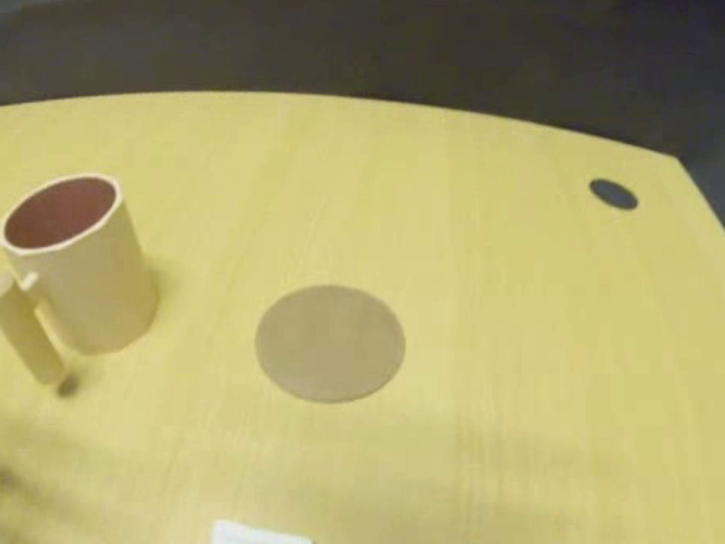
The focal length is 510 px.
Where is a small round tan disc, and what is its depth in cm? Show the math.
Position in the image: (329, 337)
Edge pixels: (255, 344), (405, 344)
Size in pixels = 405 − 255 = 150 px
Physical size ≈ 9.4 cm
Depth = focal length × physical size / size in pixels = 510 × 9.4 / 150 = 32.0 cm
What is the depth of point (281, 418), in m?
0.29
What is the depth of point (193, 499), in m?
0.25
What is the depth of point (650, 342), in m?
0.34
